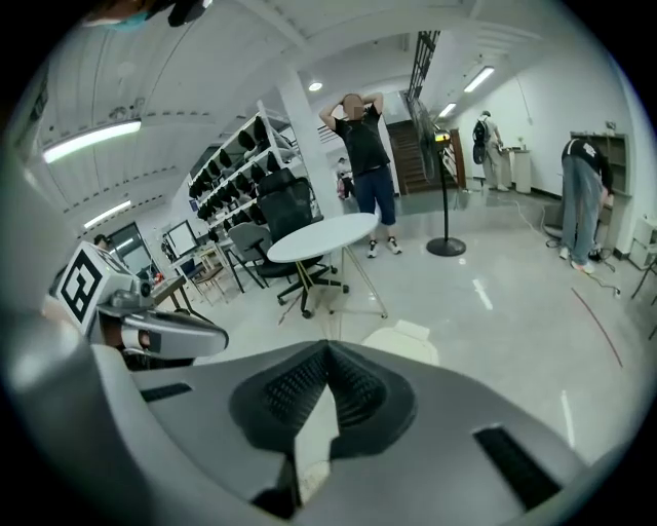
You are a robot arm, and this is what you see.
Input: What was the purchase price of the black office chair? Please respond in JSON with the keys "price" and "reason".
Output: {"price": null, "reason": "The purchase price cannot be determined from the photo."}
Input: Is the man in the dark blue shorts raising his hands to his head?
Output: Yes, he is holding both hands up to his head.
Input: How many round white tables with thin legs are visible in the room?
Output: There is one round white table.
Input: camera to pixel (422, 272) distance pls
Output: Approximately 121.4 cm.
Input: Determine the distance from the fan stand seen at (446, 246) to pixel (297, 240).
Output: Roughly 151.3 cm in a straight line.
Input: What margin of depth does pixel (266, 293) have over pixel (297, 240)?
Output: It's 103.5 cm farther away.
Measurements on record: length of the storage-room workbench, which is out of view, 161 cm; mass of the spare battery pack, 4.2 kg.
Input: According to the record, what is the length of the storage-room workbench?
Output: 161 cm.
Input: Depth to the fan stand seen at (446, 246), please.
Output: The fan stand seen at (446, 246) sits about 137.4 cm away.
